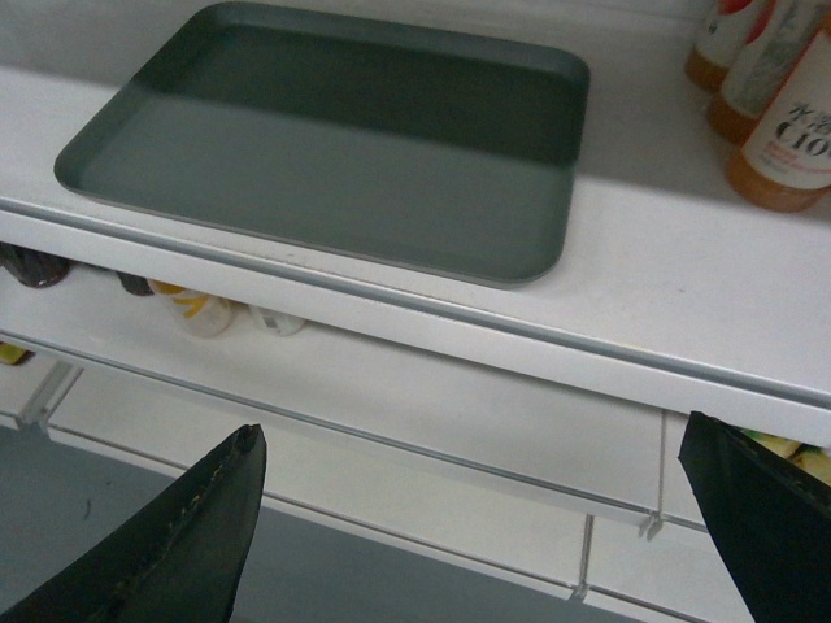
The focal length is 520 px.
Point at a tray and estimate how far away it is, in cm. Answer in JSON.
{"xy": [339, 143], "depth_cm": 38.3}
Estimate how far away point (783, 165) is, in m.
0.320
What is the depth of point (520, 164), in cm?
36.8
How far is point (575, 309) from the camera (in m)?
0.302
